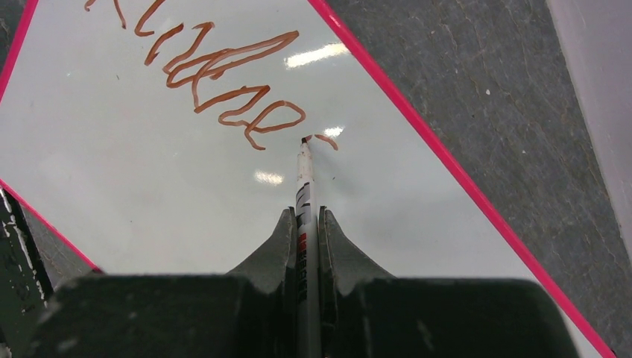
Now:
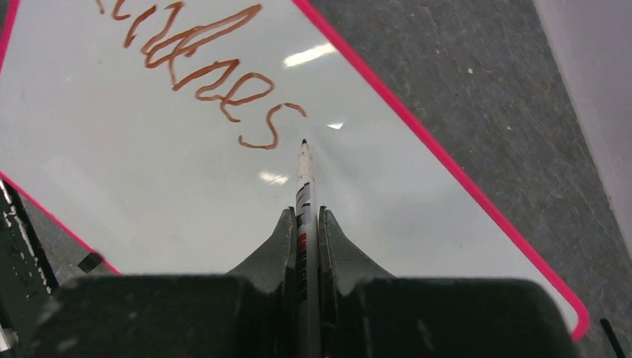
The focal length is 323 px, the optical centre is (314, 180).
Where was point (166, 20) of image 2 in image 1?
[193, 40]
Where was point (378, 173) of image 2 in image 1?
[410, 213]
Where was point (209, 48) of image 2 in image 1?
[237, 72]
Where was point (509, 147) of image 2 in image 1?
[523, 171]
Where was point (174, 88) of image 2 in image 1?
[195, 110]
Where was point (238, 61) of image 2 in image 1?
[268, 88]
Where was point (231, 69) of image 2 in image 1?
[260, 96]
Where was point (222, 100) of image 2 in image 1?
[247, 126]
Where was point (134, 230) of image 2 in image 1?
[141, 250]
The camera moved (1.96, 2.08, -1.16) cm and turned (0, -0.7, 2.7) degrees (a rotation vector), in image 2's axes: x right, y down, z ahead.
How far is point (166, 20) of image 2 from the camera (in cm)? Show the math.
Same point in image 1: (193, 40)
Lens distortion: small
With the camera's turn undone = (193, 40) rotated by (0, 0.7, -2.7) degrees = (191, 46)
Parallax in y = 46 - 20 = 26 px
Pixels from centre = 46 - 180 = -134 px
Depth = (focal length · move down - pixels from centre · move ahead) / parallax = (323 · 2.08 - (-134) · (-1.16)) / 26 = (671.84 - 155.44) / 26 = 516.4 / 26 = 19.9 cm
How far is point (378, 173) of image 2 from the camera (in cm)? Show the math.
Same point in image 1: (410, 213)
Lens distortion: small
With the camera's turn undone = (410, 213) rotated by (0, 0.7, -2.7) degrees = (416, 208)
Parallax in x = 416 - 378 = 38 px
Pixels from centre = 416 - 314 = 102 px
Depth = (focal length · move right - pixels from centre · move ahead) / parallax = (323 · 1.96 - 102 · (-1.16)) / 38 = (633.08 - (-118.32)) / 38 = 751.4 / 38 = 19.8 cm
